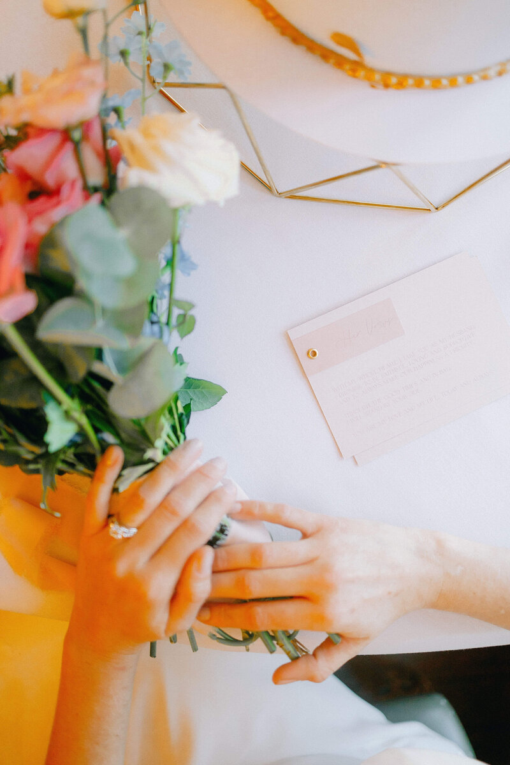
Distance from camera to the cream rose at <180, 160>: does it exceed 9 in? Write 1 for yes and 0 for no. 1
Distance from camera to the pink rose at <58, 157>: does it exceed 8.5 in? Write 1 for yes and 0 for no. 1
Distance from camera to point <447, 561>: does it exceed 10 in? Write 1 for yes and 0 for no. 1
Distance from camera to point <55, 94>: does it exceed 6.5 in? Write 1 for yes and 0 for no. 1
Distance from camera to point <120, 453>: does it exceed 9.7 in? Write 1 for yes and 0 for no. 1
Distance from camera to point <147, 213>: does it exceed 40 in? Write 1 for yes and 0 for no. 0
